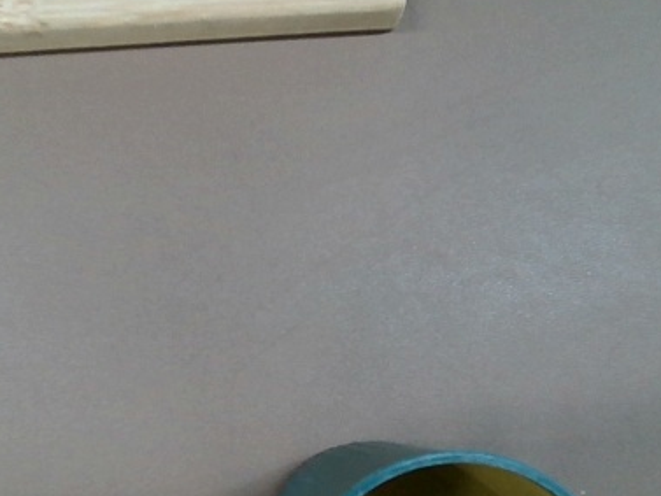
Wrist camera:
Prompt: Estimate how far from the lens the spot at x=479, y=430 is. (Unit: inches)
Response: approximately 9.8 inches

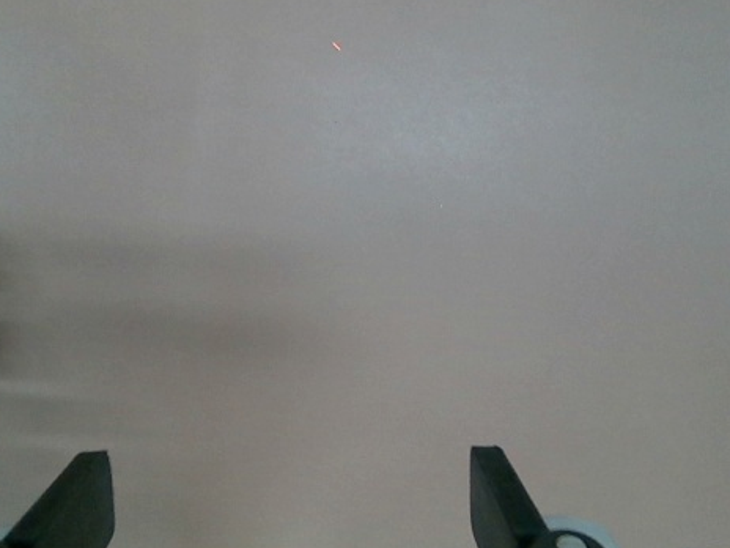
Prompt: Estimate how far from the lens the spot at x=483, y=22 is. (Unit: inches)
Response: approximately 23.9 inches

